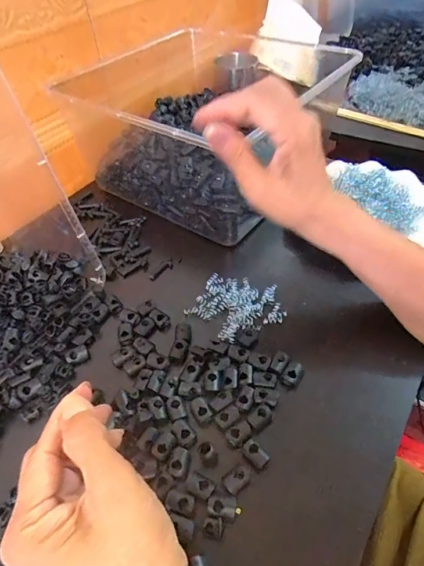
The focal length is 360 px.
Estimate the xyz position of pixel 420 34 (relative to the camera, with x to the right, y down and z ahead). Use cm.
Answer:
(48.6, -57.8, 84.2)

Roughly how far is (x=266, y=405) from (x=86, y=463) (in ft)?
0.526

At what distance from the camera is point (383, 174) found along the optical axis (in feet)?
1.540

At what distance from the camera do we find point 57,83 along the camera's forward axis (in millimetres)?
463

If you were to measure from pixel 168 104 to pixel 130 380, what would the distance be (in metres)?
0.425

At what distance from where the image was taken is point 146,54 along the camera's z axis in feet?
1.809

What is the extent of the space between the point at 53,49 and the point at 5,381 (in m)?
0.392

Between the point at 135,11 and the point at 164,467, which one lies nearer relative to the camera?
the point at 164,467

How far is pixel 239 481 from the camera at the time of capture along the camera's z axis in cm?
26.4

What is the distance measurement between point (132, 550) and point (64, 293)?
0.874 ft

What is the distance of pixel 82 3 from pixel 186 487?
1.814ft

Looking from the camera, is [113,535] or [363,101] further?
[363,101]

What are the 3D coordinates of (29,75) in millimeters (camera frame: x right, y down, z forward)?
(-222, -253, 442)

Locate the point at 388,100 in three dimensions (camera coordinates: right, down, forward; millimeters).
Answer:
(314, -325, 644)

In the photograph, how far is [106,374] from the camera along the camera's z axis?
33.6 cm

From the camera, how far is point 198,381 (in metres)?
0.319

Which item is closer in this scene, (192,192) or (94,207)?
(192,192)

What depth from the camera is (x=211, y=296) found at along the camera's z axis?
38.9 cm

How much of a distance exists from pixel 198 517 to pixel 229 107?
0.954ft

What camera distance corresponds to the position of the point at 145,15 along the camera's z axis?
1.783 ft

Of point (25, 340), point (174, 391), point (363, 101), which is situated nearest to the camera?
point (174, 391)

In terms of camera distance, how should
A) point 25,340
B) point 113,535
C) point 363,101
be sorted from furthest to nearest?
1. point 363,101
2. point 25,340
3. point 113,535

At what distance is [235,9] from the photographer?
2.218 ft
